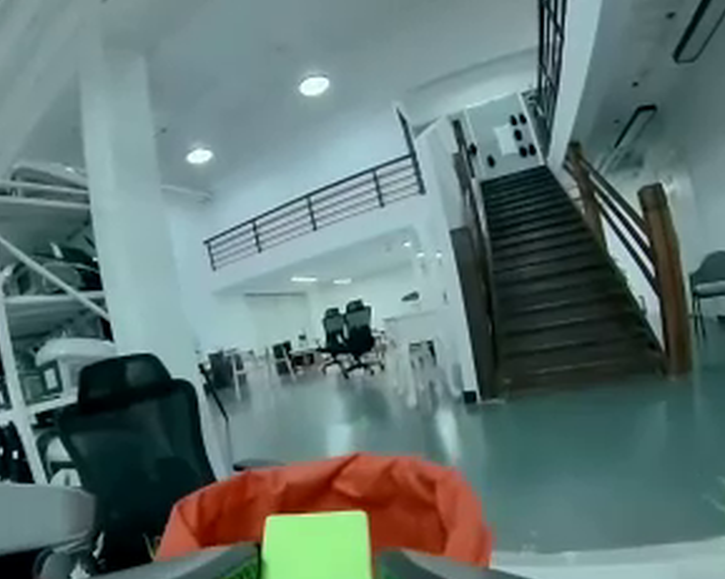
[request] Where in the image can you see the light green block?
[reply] (314, 577)
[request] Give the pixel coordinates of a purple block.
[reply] can't see any purple block
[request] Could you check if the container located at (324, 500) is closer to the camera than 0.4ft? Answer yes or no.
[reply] no
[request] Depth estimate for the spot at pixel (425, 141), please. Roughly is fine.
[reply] 9ft
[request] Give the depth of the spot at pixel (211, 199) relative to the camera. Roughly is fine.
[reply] 21ft
